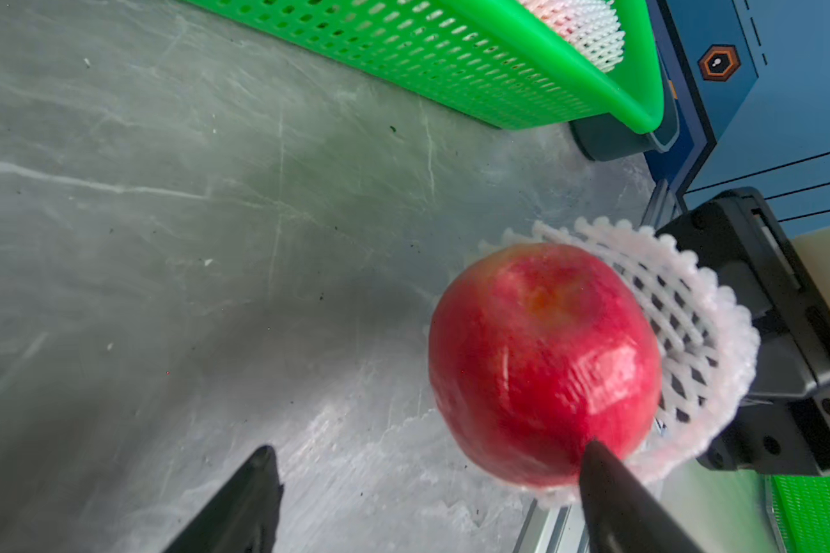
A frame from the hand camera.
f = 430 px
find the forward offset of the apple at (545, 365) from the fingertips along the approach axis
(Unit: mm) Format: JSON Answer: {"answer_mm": 10}
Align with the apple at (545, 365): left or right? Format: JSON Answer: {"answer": "right"}
